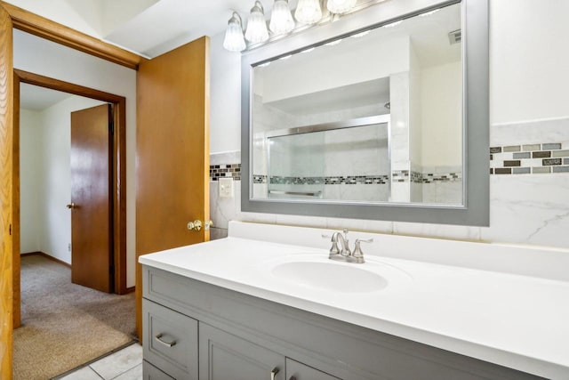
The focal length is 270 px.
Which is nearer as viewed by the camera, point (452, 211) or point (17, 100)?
point (452, 211)

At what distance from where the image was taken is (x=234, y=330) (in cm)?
81

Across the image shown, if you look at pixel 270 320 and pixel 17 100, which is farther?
pixel 17 100

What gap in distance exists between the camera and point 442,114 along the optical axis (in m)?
1.01

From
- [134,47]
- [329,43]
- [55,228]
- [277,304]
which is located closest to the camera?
[277,304]

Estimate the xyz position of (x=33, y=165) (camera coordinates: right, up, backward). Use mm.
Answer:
(-3900, 387, -4191)

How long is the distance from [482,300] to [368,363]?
327mm

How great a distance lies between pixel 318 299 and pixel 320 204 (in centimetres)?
66

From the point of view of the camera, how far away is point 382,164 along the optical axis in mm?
1157

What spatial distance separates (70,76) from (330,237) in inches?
108

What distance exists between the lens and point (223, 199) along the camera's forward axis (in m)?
1.63

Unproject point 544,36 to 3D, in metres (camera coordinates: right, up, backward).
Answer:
(0.82, 0.48, -0.85)

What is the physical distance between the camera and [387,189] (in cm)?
113

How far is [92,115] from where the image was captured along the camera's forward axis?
2.84 meters

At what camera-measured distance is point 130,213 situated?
2705 millimetres

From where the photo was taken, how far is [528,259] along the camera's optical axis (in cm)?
83

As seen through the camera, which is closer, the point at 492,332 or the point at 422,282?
the point at 492,332

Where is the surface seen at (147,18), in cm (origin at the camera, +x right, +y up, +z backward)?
(-77, 96, -151)

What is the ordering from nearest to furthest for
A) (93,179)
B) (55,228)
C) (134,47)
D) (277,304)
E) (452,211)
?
(277,304)
(452,211)
(134,47)
(93,179)
(55,228)

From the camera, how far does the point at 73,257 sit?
120 inches

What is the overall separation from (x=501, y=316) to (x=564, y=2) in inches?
38.2

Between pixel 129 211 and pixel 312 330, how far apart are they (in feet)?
8.56

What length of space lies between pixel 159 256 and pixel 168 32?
139 cm
